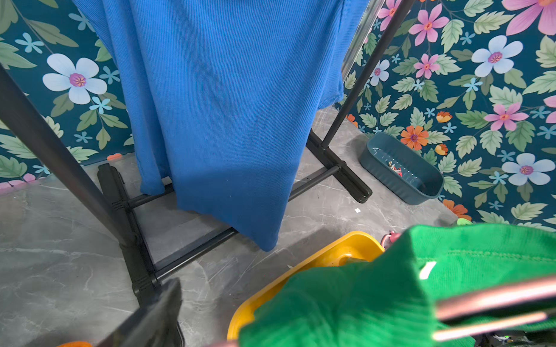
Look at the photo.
Answer this for the image: pixel (x=377, y=170) closer to the camera than pixel (x=256, y=160)? no
What's the distance from my viewpoint to pixel (x=356, y=112)? Tell me briefly. Pixel (x=356, y=112) is at a depth of 0.905 meters.
what's the real distance pixel (x=300, y=137) to pixel (x=321, y=96)
Tell me briefly. The distance from pixel (x=300, y=137) to pixel (x=321, y=96) is 0.046 meters.
